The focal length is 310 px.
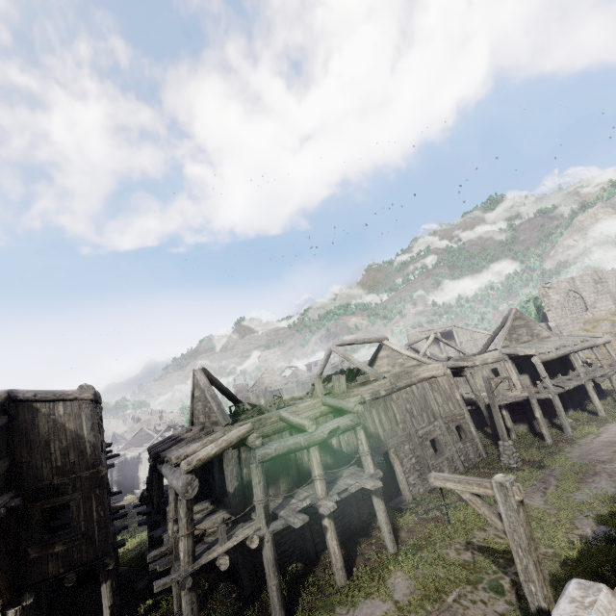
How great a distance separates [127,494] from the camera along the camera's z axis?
42.9m

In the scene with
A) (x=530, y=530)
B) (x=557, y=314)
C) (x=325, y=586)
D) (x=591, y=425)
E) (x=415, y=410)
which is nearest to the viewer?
(x=530, y=530)

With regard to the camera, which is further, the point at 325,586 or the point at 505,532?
the point at 325,586

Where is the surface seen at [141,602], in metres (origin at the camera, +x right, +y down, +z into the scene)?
(-6.32, 11.19, 11.72)

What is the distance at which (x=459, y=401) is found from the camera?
756 inches

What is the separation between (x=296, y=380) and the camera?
5931 centimetres

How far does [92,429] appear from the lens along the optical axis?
35.9ft

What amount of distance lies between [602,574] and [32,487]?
55.9 ft

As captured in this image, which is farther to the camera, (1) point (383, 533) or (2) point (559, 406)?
(2) point (559, 406)

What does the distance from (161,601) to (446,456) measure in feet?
47.3

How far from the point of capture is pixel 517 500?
4816mm

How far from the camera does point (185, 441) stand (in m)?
13.9

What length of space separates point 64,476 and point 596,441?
82.9ft

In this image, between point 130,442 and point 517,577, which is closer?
point 517,577

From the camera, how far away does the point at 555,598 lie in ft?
26.4

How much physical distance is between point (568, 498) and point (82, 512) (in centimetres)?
1793

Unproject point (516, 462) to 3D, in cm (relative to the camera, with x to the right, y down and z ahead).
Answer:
(1118, 829, 1653)

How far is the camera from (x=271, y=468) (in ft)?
41.5

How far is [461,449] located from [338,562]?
35.7ft

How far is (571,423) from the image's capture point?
853 inches

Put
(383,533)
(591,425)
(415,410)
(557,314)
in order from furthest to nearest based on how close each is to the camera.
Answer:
1. (557,314)
2. (591,425)
3. (415,410)
4. (383,533)

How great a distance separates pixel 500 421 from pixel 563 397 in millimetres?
11675

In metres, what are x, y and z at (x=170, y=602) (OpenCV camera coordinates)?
(-4.97, 10.66, 11.16)
